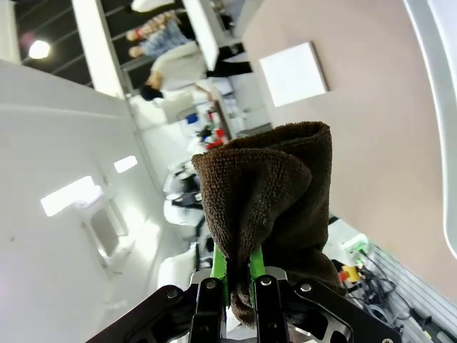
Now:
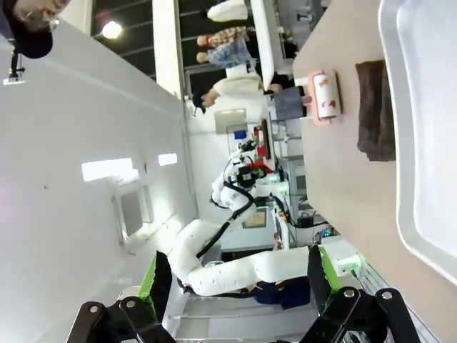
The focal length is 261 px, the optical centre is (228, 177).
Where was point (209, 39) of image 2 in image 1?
[139, 31]
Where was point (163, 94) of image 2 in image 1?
[106, 99]
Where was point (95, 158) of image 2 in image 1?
[52, 188]
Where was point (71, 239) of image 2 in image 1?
[54, 281]
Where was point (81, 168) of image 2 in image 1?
[41, 204]
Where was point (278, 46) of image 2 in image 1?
[216, 22]
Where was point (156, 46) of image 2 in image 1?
[88, 53]
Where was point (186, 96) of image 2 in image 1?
[128, 94]
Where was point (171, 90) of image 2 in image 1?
[111, 92]
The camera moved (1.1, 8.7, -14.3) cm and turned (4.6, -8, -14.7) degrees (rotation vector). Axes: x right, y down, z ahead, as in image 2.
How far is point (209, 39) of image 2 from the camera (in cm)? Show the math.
In image 1: (139, 31)
Lens distortion: too large to triangulate
Estimated depth ≈ 423.8 cm
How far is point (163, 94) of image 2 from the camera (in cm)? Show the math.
In image 1: (106, 99)
Lens distortion: too large to triangulate
Estimated depth ≈ 506.5 cm
